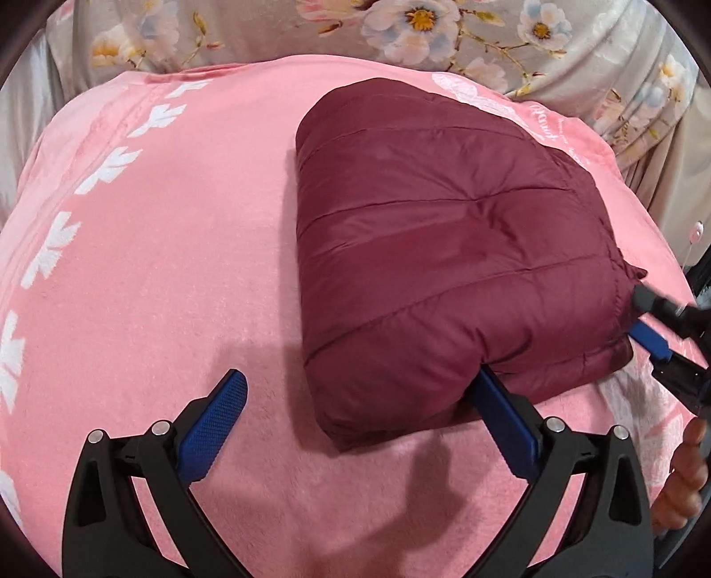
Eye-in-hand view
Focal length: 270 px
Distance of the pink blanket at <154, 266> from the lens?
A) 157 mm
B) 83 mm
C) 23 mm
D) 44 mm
A
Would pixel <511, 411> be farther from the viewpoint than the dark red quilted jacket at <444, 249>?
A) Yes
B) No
B
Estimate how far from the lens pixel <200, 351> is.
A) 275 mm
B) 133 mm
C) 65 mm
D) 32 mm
B
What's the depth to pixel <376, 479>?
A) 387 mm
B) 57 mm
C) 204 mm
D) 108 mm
D
